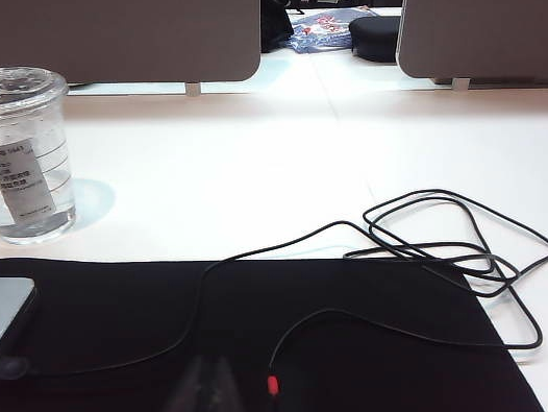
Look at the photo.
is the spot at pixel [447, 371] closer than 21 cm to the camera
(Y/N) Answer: N
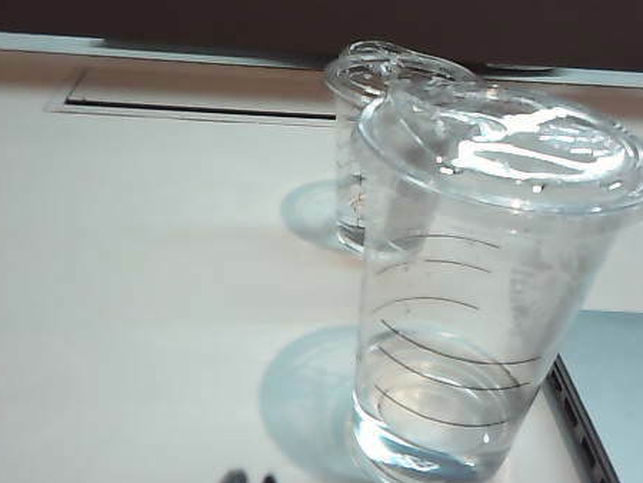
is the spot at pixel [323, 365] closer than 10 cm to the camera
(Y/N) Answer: N
